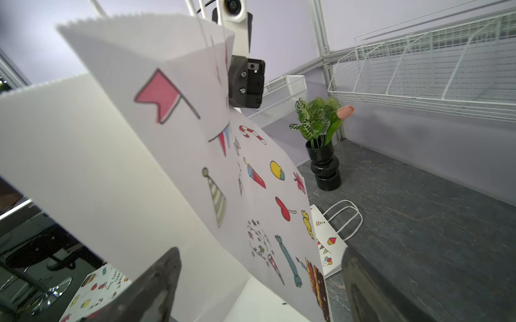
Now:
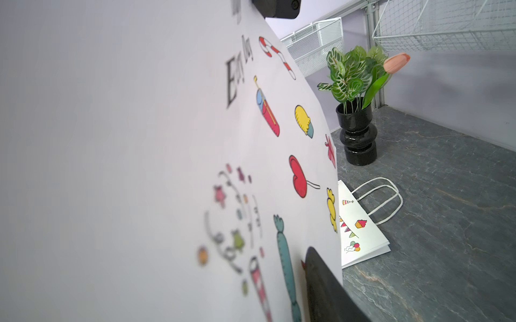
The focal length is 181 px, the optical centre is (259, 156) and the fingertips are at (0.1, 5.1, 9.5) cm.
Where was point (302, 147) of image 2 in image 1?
[280, 188]
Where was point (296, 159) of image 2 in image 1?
[278, 198]
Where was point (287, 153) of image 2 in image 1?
[273, 197]
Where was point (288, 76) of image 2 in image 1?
[261, 144]
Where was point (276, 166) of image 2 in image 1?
[268, 207]
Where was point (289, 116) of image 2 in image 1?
[268, 171]
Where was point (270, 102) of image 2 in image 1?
[255, 169]
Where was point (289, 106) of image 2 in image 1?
[266, 164]
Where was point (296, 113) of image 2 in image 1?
[271, 167]
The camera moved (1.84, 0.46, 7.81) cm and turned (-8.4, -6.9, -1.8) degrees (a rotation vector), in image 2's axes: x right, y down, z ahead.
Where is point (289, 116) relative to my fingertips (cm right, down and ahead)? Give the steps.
Match in image 1: (268, 171)
Lens distortion: small, but non-square pixels can throw off triangulation
Depth by eye ≈ 15.3 cm
Right of the camera ≈ 2.6 cm
Down from the camera ≈ -3.2 cm
Offset = (right, down, depth) − fingertips = (2.6, -3.2, 15.3) − (0.1, 5.1, 9.5) = (2.5, -8.3, 5.8) cm
Is that point where the fingertips would close? no
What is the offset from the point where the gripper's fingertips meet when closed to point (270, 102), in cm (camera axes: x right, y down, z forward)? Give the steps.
Match in image 1: (255, 169)
Lens distortion: small, but non-square pixels can throw off triangulation
Depth by eye ≈ 12.8 cm
Right of the camera ≈ 0.8 cm
Down from the camera ≈ -3.5 cm
Offset = (right, down, depth) − fingertips = (0.8, -3.5, 12.8) − (0.1, 5.1, 9.5) = (0.7, -8.6, 3.3) cm
Is that point where the fingertips would close? no
